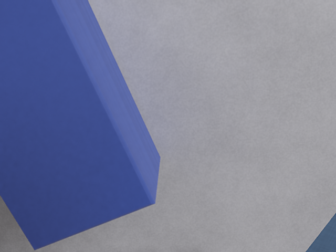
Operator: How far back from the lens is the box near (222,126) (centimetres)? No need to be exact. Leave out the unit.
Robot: 10
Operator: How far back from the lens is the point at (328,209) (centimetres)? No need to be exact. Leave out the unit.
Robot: 11
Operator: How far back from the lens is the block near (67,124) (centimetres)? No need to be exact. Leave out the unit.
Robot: 6
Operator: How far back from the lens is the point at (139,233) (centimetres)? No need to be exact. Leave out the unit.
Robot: 11
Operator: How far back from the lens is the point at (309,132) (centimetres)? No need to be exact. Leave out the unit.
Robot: 10
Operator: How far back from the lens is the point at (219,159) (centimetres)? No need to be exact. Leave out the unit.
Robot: 10
